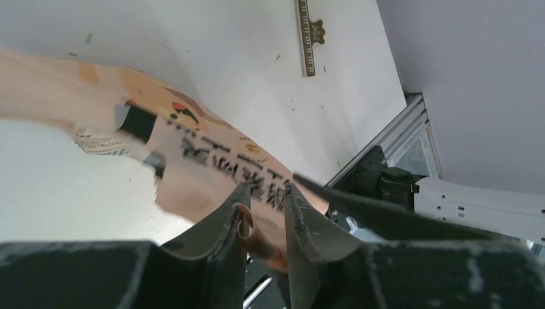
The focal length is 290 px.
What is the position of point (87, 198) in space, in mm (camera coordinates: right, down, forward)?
(-213, 51, 334)

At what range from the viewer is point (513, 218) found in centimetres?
36.2

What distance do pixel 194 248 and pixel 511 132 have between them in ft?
2.576

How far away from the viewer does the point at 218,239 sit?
0.254 feet

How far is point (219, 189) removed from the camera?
0.741 feet

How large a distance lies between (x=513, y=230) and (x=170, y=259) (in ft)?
1.495

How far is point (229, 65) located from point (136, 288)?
42.3 centimetres

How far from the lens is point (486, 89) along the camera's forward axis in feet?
2.038

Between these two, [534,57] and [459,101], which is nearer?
[534,57]

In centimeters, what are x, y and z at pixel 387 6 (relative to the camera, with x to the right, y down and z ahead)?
(25.9, -33.4, 65.7)

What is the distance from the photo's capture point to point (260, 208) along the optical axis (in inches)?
9.33

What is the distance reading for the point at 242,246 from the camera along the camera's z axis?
0.102 meters

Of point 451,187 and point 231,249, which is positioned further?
point 451,187

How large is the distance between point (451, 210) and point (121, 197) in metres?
0.444

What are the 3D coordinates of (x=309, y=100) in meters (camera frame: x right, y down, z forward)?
(0.065, -0.096, 0.520)

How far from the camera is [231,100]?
433 millimetres

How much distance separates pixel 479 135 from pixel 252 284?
619mm

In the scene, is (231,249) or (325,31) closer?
(231,249)

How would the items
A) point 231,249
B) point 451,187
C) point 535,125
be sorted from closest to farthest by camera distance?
point 231,249 → point 451,187 → point 535,125

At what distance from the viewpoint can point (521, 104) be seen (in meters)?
0.593

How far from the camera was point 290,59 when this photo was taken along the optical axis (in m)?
0.490

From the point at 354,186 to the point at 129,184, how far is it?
39.4 centimetres

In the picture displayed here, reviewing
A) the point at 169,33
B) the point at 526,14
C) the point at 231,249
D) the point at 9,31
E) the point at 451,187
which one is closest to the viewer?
the point at 231,249
